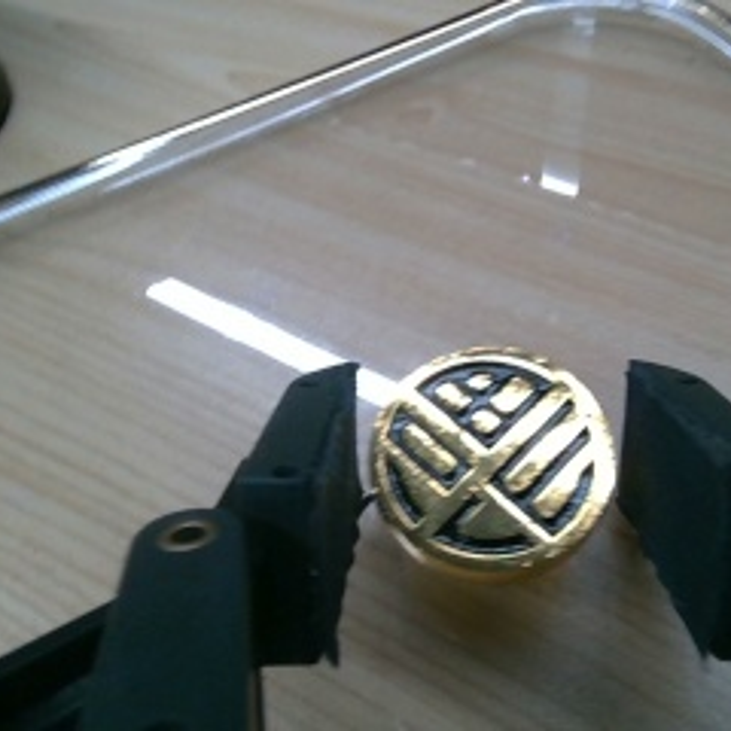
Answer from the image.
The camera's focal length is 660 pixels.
* **required jaw opening for the round gold knob:** 2.9 centimeters
* **the round gold knob z-depth:** 8.1 centimeters
